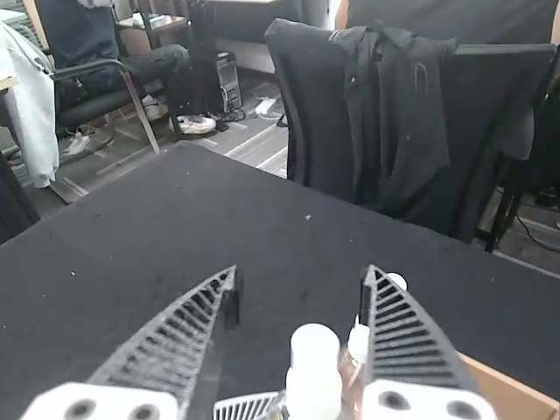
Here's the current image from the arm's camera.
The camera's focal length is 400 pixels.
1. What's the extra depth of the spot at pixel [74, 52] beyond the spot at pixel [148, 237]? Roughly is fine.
1.1 meters.
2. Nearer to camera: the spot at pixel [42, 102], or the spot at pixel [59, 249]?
The spot at pixel [59, 249].
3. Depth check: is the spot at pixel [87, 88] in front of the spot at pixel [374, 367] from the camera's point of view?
No.
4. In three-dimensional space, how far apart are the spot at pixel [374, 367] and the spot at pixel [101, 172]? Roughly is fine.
2.0 meters.
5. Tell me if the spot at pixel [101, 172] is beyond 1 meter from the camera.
Yes.
